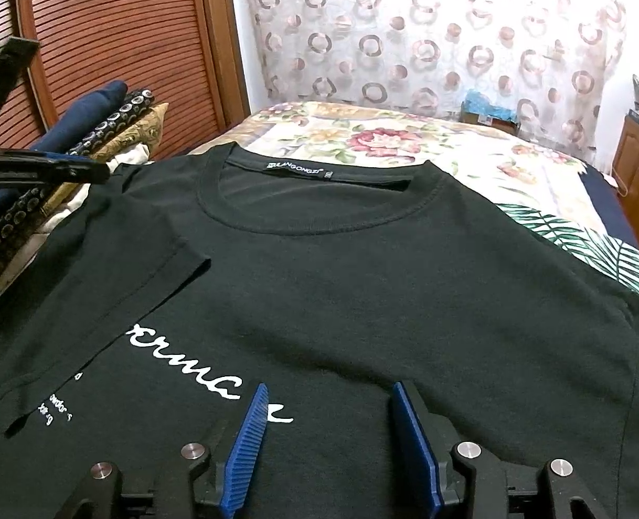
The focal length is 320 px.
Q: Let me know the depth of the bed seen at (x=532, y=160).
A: 0.905 meters.
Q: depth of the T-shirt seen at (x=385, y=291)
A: 0.154 meters.
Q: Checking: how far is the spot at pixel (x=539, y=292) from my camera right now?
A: 0.135 meters.
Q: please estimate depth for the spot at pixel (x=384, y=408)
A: 0.108 meters.
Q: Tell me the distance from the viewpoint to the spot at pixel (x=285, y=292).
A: 0.158 meters.
